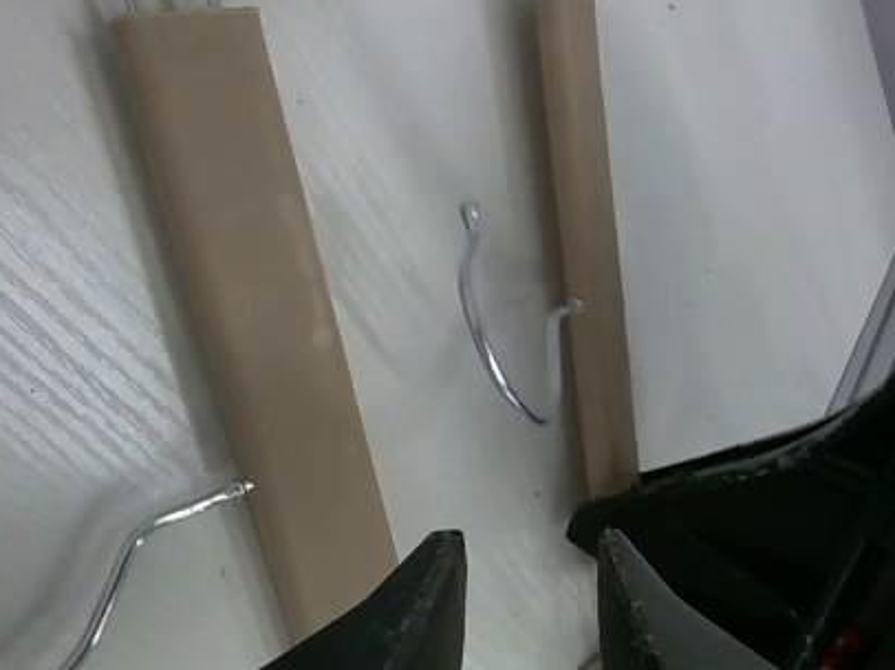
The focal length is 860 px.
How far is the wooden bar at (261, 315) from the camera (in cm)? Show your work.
Actual size ≈ 2.9 cm
Edge pixels: (192, 333), (328, 298)
Apparent size = √((328 - 192)² + (333 - 298)²) = 140 px
Depth = focal length · actual size / apparent size = 860 · 2.9 / 140 = 17.8 cm
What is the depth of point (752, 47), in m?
0.361
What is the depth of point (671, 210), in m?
0.318
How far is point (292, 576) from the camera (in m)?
0.189
